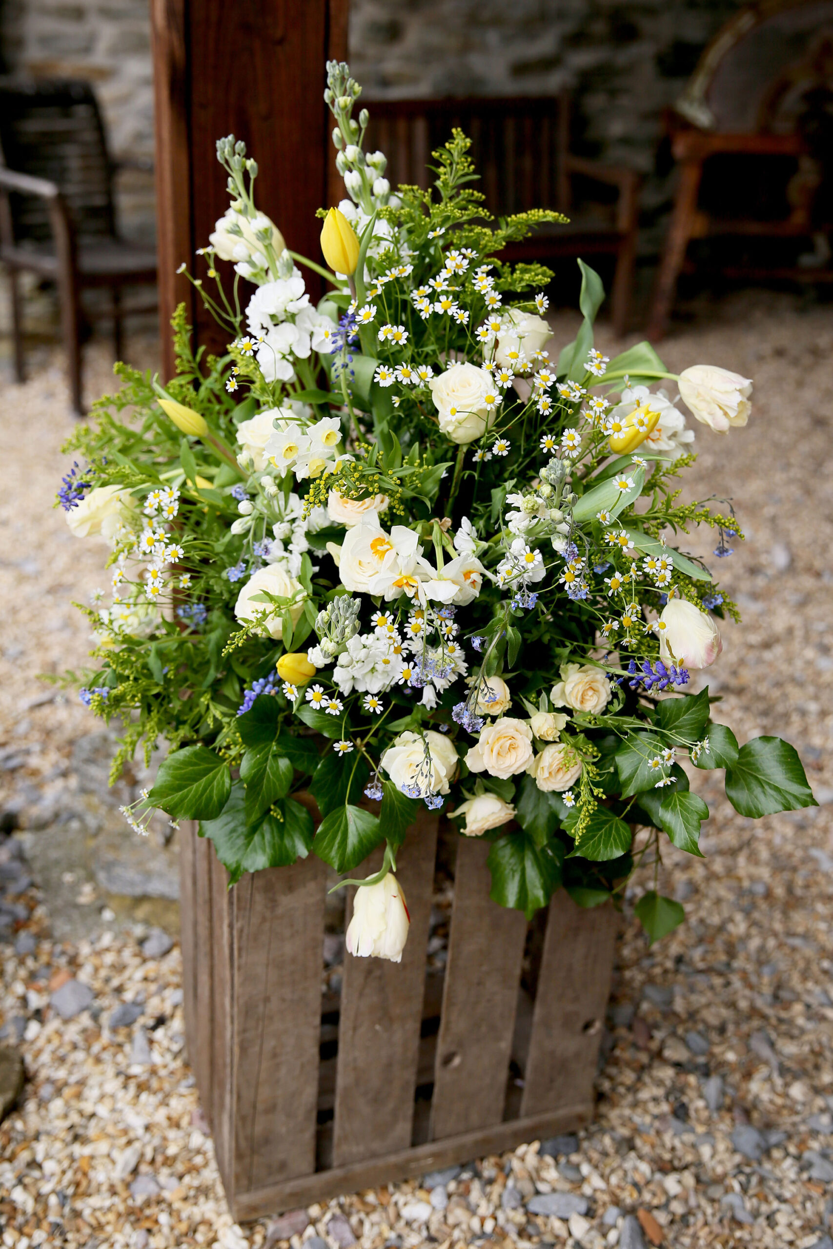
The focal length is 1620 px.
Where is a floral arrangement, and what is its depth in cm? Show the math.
Position in the image: (416, 562)
Endpoints: (222, 144), (653, 937)
Apparent size = sqrt((653 - 222)^2 + (937 - 144)^2) = 903 px
Real size: about 76.5 cm
Depth = focal length * real size / apparent size = 1620 * 76.5 / 903 = 137.2 cm
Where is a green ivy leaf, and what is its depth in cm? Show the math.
Position in the image: (767, 778)
Endpoints: (727, 770), (812, 791)
Apparent size = sqrt((812 - 727)^2 + (791 - 770)^2) = 88 px
Real size: about 7.5 cm
Depth = focal length * real size / apparent size = 1620 * 7.5 / 88 = 138.1 cm
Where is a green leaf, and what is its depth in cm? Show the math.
Position in the image: (259, 836)
Endpoints: (200, 836), (313, 832)
Apparent size = sqrt((313 - 200)^2 + (836 - 832)^2) = 113 px
Real size: about 9.6 cm
Depth = focal length * real size / apparent size = 1620 * 9.6 / 113 = 137.6 cm
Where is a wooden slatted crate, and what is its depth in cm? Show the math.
Position in the image: (382, 1026)
Endpoints: (188, 1037), (603, 1015)
Apparent size = sqrt((603 - 188)^2 + (1037 - 1015)^2) = 416 px
Real size: about 41.2 cm
Depth = focal length * real size / apparent size = 1620 * 41.2 / 416 = 160.4 cm
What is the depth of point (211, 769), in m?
1.375
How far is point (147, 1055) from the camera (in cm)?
181.9
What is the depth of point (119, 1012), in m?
1.871
